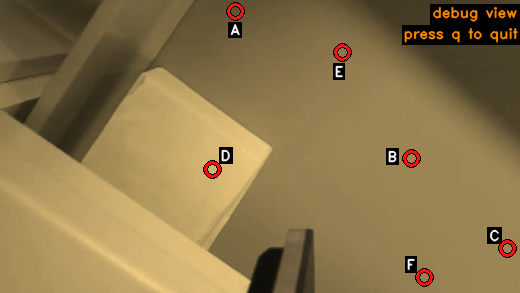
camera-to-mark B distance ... 462 mm
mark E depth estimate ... 451 mm
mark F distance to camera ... 484 mm
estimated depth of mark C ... 467 mm
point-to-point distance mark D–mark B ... 164 mm
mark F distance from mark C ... 79 mm
